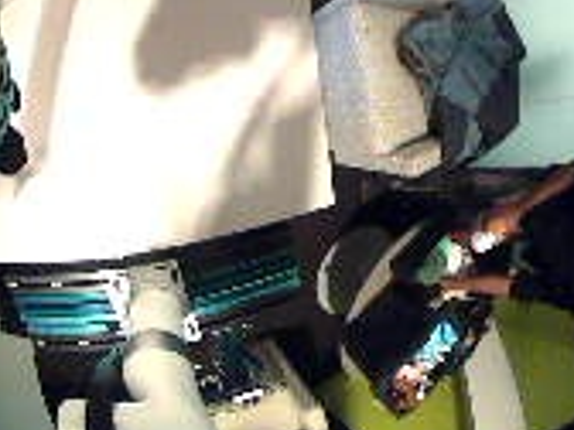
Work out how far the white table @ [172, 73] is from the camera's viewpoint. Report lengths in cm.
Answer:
In this image, the depth of the white table @ [172, 73] is roughly 33.3 cm.
